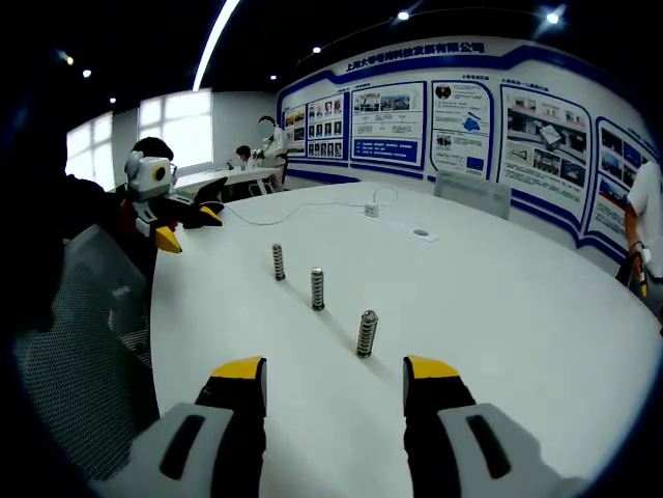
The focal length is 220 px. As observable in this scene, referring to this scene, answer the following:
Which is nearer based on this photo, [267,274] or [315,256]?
[267,274]

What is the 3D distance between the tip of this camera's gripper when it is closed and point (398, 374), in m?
0.105

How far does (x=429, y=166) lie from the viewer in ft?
6.780

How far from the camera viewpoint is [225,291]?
305mm

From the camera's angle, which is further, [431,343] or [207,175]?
[207,175]

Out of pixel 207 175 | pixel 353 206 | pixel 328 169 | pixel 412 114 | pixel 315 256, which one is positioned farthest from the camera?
pixel 328 169

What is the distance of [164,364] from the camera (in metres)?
0.168

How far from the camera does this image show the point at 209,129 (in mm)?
3295

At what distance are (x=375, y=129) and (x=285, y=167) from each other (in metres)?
1.250

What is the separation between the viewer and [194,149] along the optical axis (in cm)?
327.4

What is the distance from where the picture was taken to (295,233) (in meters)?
0.506

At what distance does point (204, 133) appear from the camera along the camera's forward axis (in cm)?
326.5

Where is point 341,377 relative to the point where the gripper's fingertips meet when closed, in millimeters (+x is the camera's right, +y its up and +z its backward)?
(2, -56, -64)

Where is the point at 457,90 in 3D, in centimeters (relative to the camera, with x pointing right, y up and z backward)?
(120.4, 162.8, -143.8)

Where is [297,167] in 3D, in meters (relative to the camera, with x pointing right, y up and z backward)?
(-0.742, 1.742, -4.032)

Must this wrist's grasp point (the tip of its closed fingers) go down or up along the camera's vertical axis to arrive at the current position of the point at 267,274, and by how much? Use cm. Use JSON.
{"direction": "up", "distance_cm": 3.1}

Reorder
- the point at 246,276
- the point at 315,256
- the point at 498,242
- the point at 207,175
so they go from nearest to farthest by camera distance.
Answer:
the point at 246,276
the point at 315,256
the point at 498,242
the point at 207,175

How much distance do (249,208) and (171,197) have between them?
458mm

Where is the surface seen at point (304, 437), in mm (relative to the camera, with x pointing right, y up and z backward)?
(-26, -148, -132)

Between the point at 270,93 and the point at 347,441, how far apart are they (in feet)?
17.720

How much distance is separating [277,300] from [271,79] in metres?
4.966

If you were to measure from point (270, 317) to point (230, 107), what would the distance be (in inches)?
191.29

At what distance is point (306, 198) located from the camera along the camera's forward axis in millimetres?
838

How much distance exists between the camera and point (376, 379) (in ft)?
0.613

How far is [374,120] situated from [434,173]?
3.450 feet

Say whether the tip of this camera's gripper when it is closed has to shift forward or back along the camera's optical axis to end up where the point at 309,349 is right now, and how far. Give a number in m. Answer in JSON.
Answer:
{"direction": "forward", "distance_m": 0.095}
